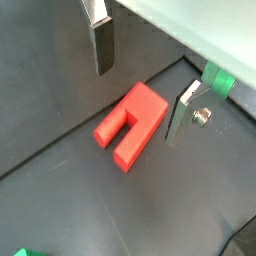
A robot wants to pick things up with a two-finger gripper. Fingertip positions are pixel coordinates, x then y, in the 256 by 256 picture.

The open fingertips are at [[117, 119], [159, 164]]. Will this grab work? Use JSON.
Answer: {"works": false, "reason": "finger_hits_object"}

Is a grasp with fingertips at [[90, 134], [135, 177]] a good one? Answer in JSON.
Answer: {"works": false, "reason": "off_balance"}

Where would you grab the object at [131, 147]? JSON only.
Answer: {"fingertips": [[112, 107], [155, 146]]}

